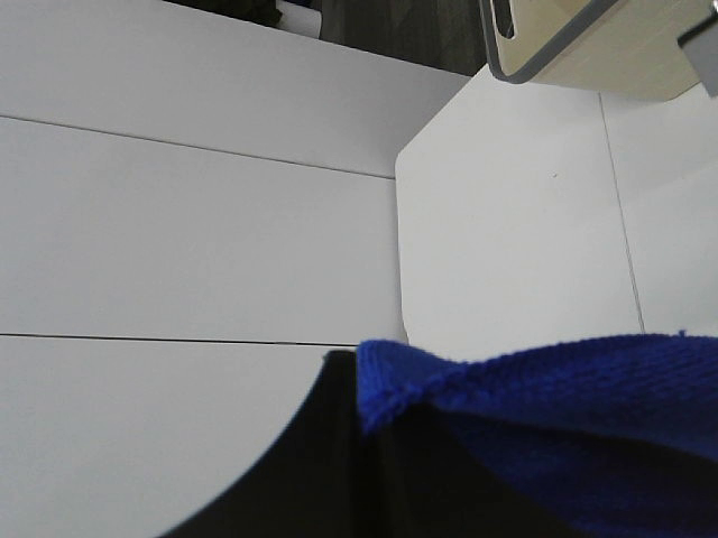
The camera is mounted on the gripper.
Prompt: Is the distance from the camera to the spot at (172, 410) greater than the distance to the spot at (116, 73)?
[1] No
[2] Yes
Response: 1

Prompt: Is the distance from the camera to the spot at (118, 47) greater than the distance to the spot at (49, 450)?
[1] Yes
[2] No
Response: 1

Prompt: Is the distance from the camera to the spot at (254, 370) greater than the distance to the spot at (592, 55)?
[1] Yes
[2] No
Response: 1

